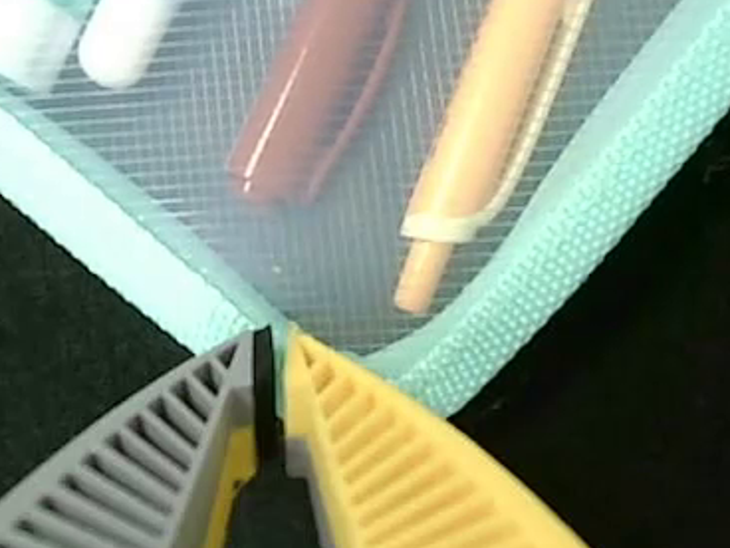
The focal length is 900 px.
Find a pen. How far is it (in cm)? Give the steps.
Position in the image: (461, 177)
Edge pixels: (487, 13), (549, 37)
Apparent size = √((549 - 487)² + (37 - 13)²) = 66 px
Physical size ≈ 1.1 cm
Depth = focal length · physical size / apparent size = 900 · 1.1 / 66 = 15.0 cm
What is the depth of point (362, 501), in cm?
9.6
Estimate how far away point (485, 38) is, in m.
0.144
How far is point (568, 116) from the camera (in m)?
0.142
